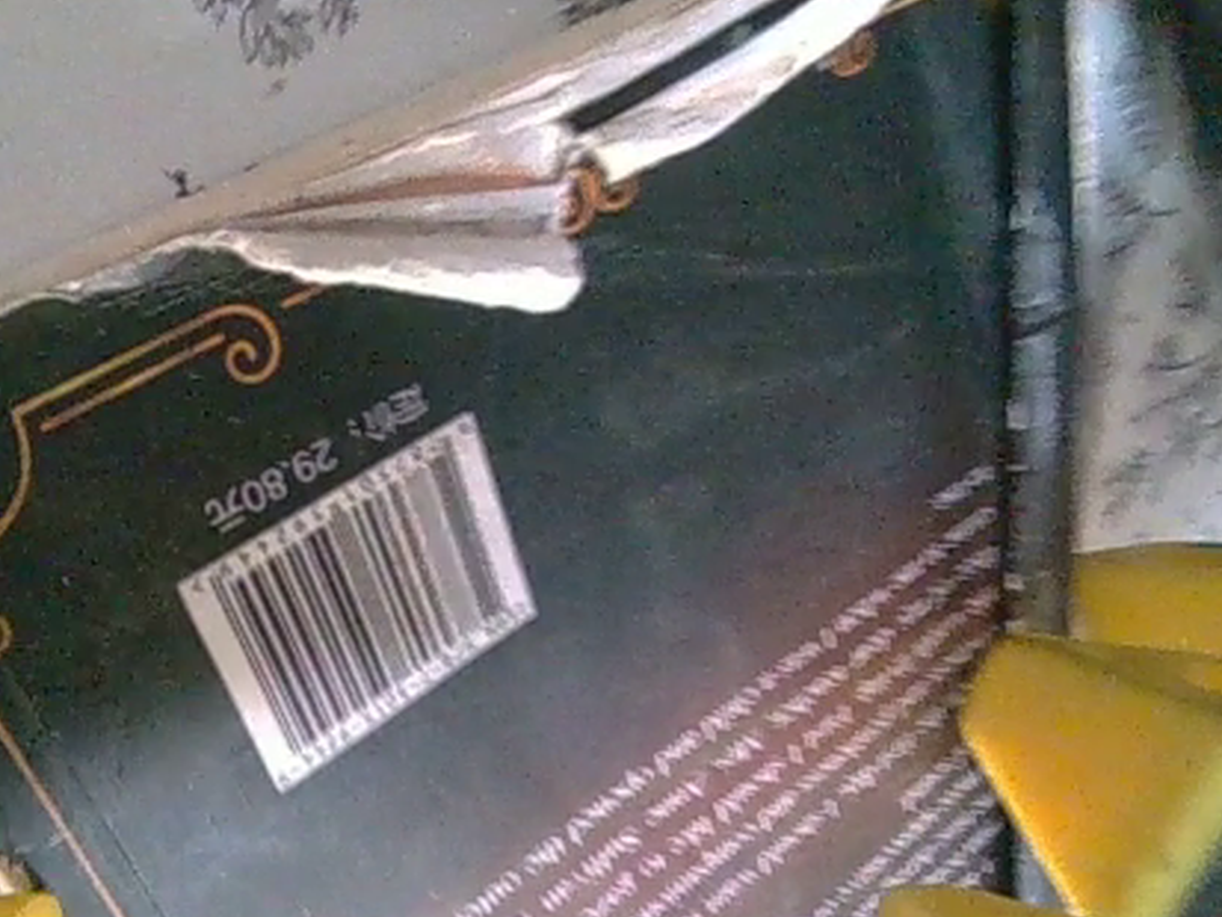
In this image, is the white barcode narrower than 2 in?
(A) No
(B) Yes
(B)

